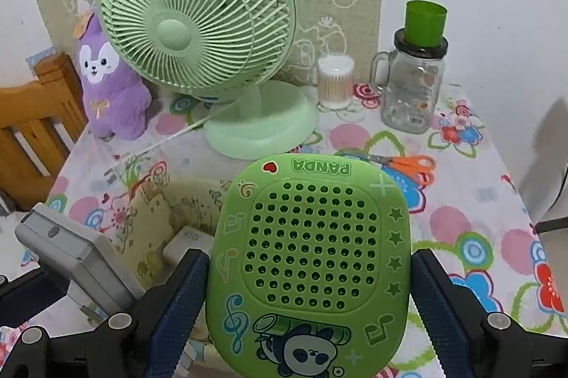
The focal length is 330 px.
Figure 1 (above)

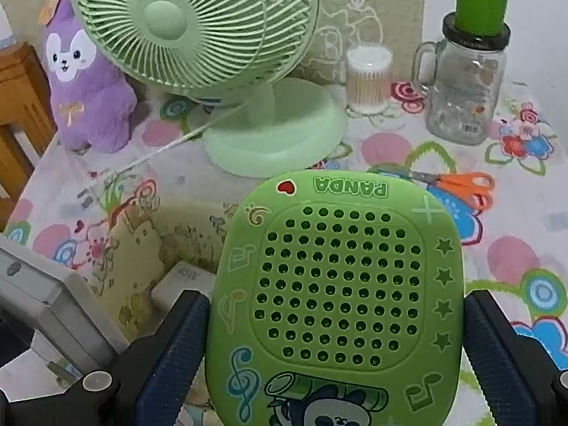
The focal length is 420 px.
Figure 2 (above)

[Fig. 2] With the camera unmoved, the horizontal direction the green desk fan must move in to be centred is right.
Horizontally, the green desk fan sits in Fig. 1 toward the left.
